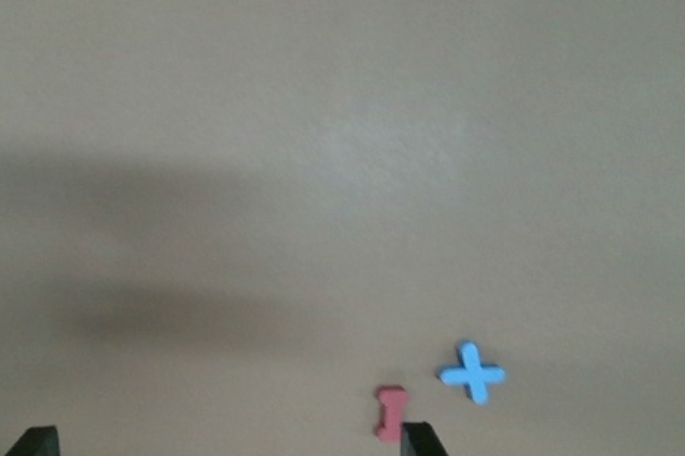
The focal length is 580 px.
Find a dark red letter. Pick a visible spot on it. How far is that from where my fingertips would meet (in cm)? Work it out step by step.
Where the fingertips would meet: pixel (231, 432), depth ≈ 16.4 cm
Dark red letter: pixel (391, 410), depth ≈ 34.2 cm
Ahead = object depth − fingertip depth = 34.2 − 16.4 = 17.8 cm
Right of the fingertips ≈ 8.3 cm
Down from the fingertips ≈ 5.2 cm
Total distance = √(ahead² + right² + down²) = √(17.8² + 8.3² + 5.2²) = 20.3 cm
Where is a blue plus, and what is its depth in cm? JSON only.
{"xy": [471, 373], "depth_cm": 34.2}
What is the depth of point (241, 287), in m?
0.337
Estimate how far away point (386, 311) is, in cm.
34.3
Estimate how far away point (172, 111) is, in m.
0.325
